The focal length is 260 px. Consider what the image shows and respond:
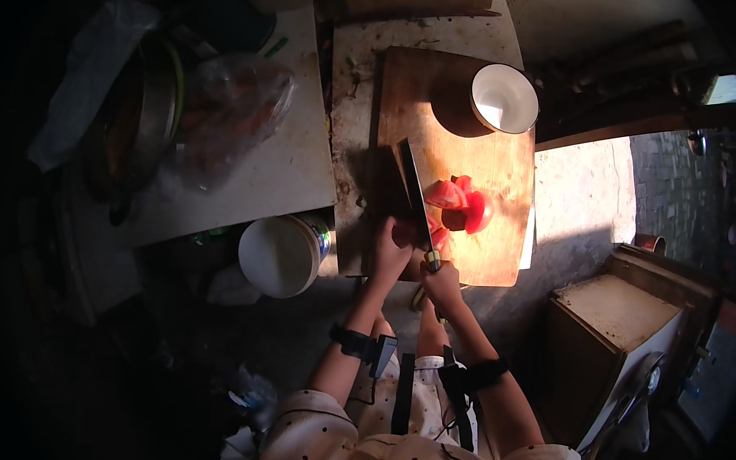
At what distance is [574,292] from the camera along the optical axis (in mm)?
1169

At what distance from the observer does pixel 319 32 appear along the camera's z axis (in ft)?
1.423

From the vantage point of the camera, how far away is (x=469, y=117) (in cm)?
44.5

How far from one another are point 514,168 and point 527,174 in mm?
36

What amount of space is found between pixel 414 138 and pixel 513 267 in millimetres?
356

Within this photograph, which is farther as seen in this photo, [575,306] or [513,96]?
[575,306]

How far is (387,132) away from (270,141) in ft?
0.745

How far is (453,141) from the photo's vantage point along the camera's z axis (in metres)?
0.457

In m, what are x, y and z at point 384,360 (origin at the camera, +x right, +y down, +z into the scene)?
(0.024, 0.202, 0.359)

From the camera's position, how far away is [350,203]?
0.506m

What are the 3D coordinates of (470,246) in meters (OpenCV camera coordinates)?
(0.211, 0.033, 0.499)

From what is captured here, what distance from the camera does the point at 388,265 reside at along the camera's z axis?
40.2 centimetres

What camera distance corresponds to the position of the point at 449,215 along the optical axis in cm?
48.3

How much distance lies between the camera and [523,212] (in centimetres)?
48.1

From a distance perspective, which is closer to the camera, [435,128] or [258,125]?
[258,125]

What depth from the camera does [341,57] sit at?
452 mm

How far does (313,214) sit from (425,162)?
29.86 inches

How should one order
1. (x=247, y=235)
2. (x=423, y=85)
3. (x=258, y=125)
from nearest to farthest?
(x=258, y=125), (x=423, y=85), (x=247, y=235)

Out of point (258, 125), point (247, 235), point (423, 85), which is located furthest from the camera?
point (247, 235)

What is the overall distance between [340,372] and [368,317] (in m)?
0.092

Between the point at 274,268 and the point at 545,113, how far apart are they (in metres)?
1.617

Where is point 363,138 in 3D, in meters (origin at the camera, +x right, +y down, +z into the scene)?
(-0.009, -0.182, 0.484)
